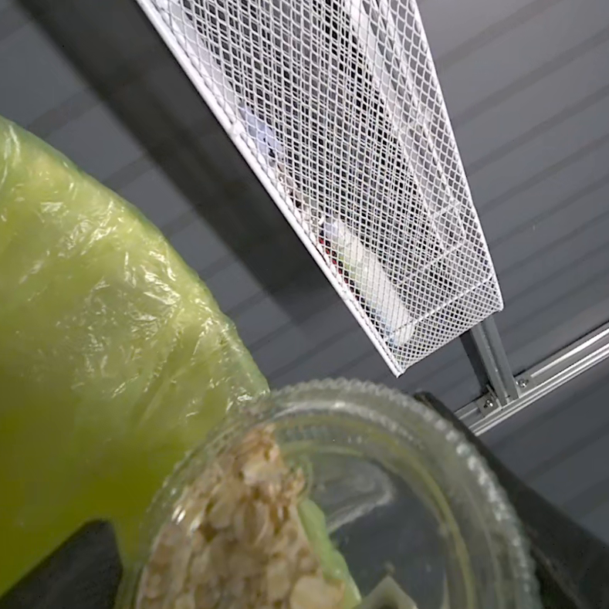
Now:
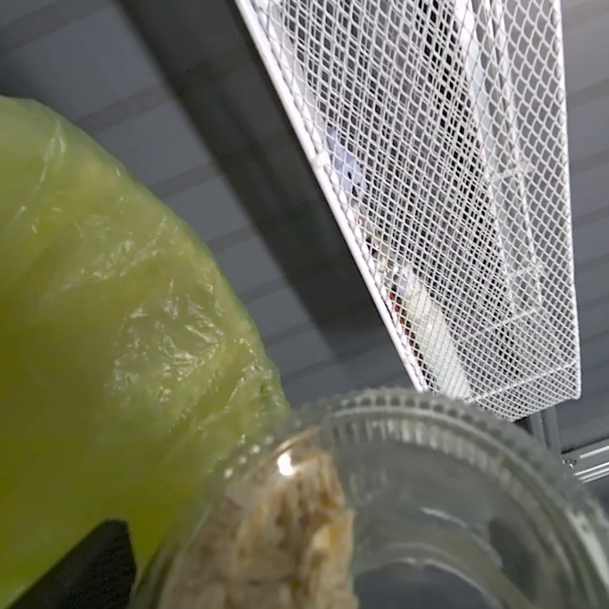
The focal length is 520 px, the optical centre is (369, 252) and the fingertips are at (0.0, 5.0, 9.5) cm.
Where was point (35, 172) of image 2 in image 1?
out of view
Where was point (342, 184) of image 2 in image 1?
[259, 147]
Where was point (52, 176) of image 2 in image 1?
[13, 170]
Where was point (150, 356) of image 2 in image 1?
[118, 320]
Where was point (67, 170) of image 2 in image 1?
[23, 165]
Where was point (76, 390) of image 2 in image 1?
[59, 358]
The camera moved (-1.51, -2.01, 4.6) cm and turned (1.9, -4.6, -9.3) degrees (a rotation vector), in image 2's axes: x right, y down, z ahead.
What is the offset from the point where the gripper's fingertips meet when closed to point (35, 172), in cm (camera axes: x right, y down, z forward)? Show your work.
Same point in image 1: out of view, so can't triangulate
Depth ~ 14.9 cm
Right of the camera ~ -9.6 cm
Down from the camera ~ -2.1 cm
From the fingertips = (right, down, depth) - fingertips = (-9.6, -2.1, 14.9) - (0.0, 5.0, 9.5) = (-9.6, -7.1, 5.4) cm
Between the fingers? no
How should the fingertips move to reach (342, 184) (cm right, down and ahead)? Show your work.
Same point in image 1: (259, 147)
Lens distortion: small, but non-square pixels can throw off triangulation
Depth ~ 22.1 cm
Right of the camera ~ -1.2 cm
Down from the camera ~ -2.7 cm
From the fingertips = (right, down, depth) - fingertips = (-1.2, -2.7, 22.1) - (0.0, 5.0, 9.5) = (-1.2, -7.7, 12.6) cm
Between the fingers? no
